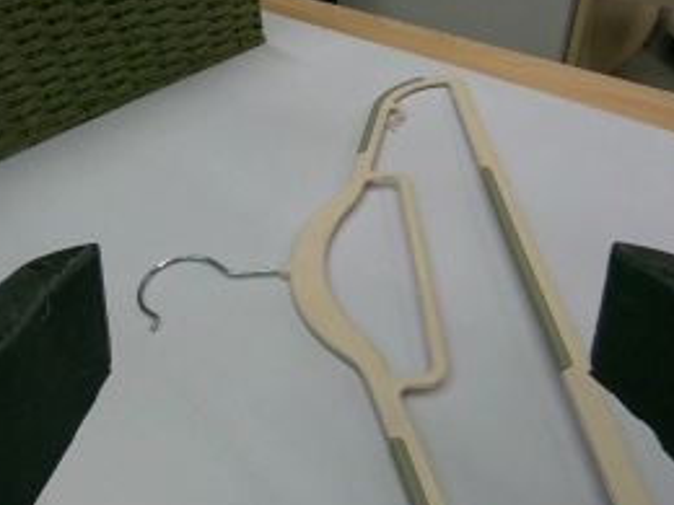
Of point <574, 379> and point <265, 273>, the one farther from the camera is point <265, 273>.
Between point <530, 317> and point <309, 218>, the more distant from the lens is point <309, 218>.
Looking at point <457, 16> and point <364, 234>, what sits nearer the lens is point <364, 234>.
